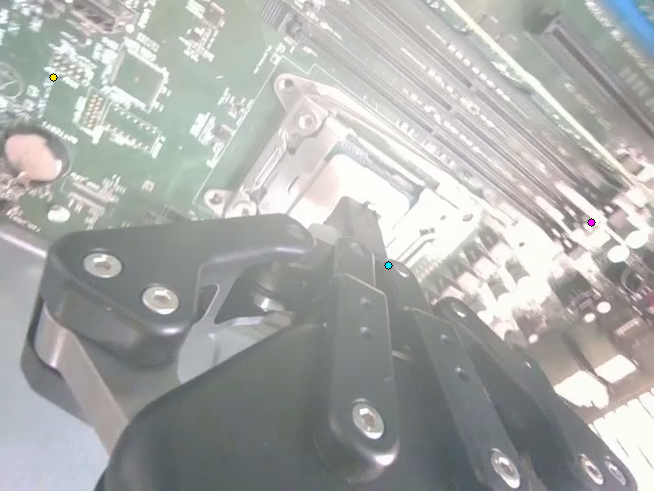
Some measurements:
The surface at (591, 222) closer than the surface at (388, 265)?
no
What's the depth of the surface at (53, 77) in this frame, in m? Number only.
0.146
